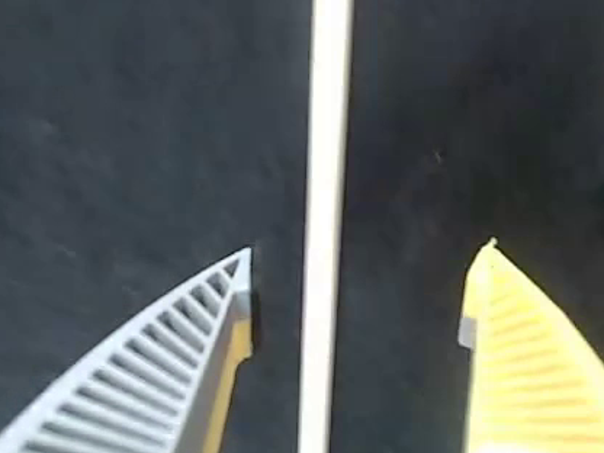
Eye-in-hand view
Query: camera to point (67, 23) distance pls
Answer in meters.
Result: 0.129
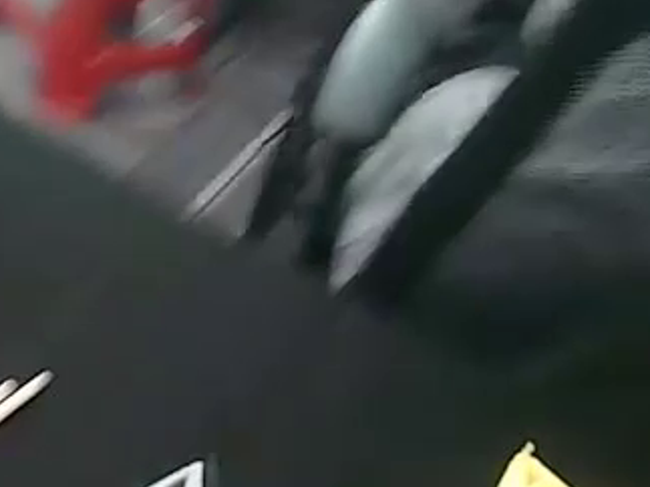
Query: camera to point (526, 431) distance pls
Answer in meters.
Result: 0.466
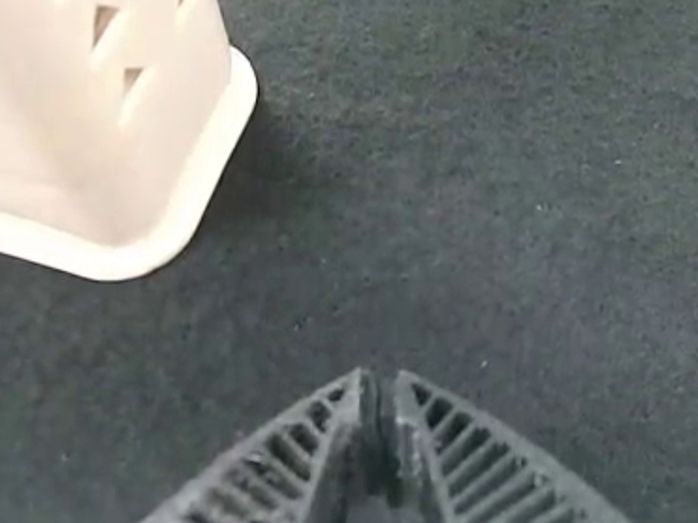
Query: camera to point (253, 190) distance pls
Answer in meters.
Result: 0.232
